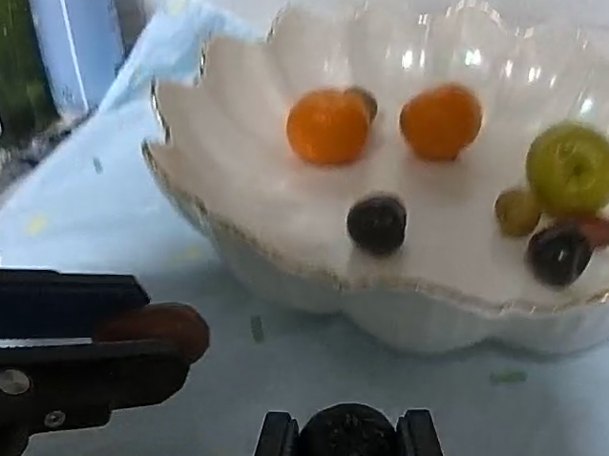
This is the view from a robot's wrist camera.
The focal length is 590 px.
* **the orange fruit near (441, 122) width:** 4.5 cm.
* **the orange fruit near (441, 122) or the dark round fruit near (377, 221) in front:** The dark round fruit.
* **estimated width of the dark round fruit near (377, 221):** 2.6 cm.
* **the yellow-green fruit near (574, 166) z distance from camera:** 26.1 cm.
